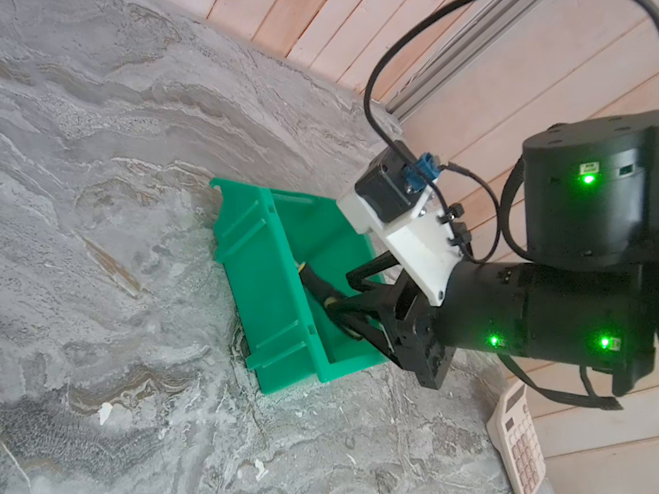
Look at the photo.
From where the picture was taken, the surface at column 101, row 360 is about 25.6 centimeters away.
The photo places the bin at column 270, row 287 at a depth of 31.9 centimeters.
Between the surface at column 119, row 384 and the screwdriver at column 319, row 292, the greater distance from the camera belongs to the screwdriver at column 319, row 292.
The surface at column 525, row 412 has a depth from the camera of 61.5 centimeters.
